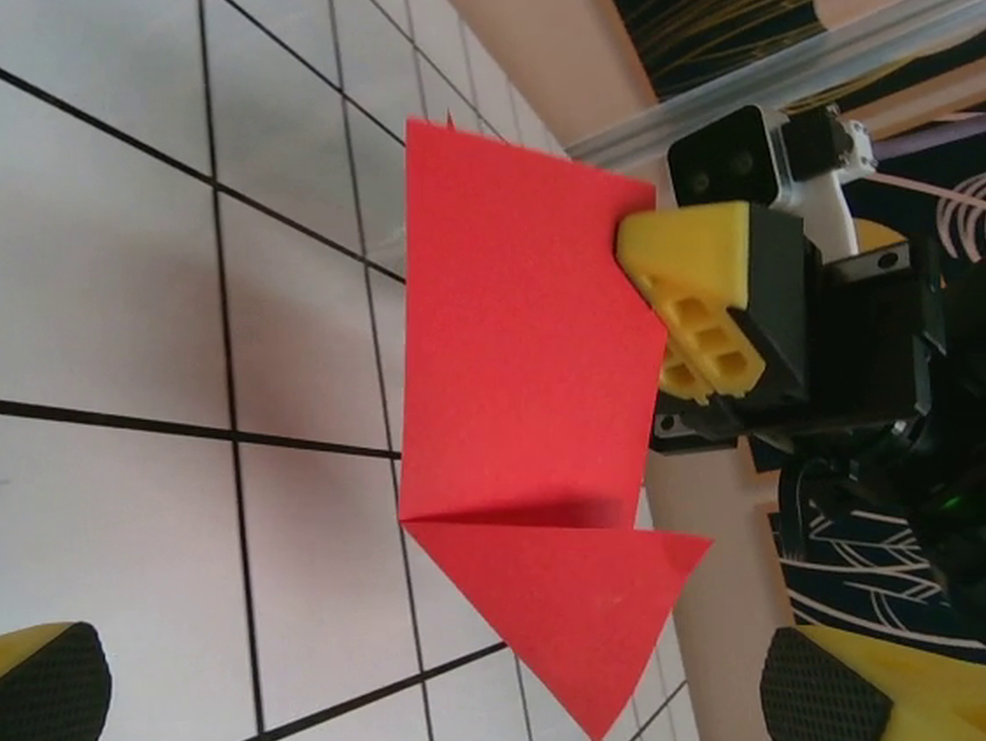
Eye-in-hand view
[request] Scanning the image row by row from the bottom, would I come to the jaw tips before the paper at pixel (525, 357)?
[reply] Yes.
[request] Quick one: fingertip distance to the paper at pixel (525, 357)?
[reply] 10.8 centimeters.
